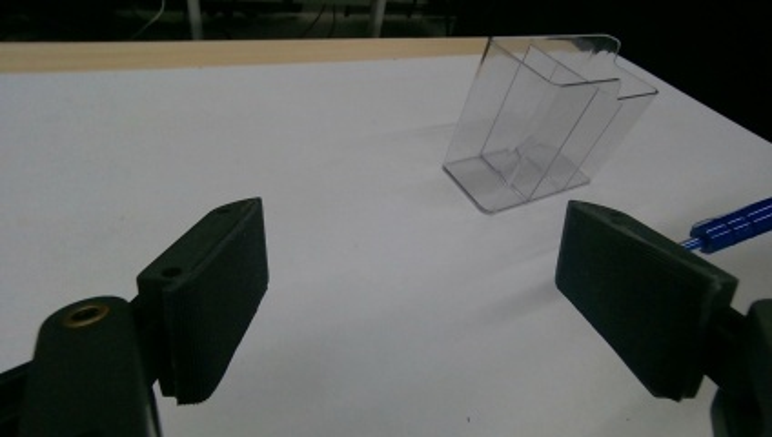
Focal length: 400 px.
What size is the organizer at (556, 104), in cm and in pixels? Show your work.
True size ≈ 15.5 cm
Edge pixels: (471, 197), (597, 35)
Apparent size = √((597 - 471)² + (197 - 35)²) = 205 px
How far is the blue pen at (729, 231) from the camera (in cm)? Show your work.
True size ≈ 1.2 cm
Edge pixels: (724, 215), (733, 243)
Apparent size = √((733 - 724)² + (243 - 215)²) = 29 px
Depth = focal length × true size / apparent size = 400 × 1.2 / 29 = 16.6 cm
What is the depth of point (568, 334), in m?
0.227
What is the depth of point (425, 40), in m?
0.541
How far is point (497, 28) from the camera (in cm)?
131.2
